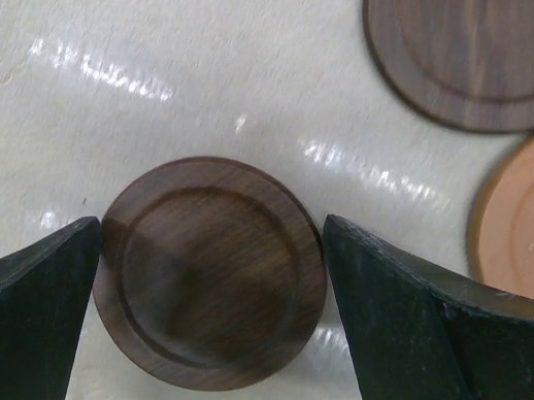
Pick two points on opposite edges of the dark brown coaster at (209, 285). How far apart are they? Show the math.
Actual size ≈ 8.6 cm
Edge pixels: (196, 389), (227, 160)
Size in the image = √((227 − 196)² + (389 − 160)²) = 231 px
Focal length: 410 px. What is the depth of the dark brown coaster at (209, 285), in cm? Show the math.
Depth = focal length × actual size ÷ size in the image = 410 × 8.6 ÷ 231 = 15.3 cm
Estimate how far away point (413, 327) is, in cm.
8.3
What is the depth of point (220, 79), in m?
0.15
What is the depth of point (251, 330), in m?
0.15
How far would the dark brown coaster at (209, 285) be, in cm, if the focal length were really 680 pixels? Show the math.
Depth = focal length × actual size ÷ size in the image = 680 × 8.6 ÷ 231 = 25.3 cm
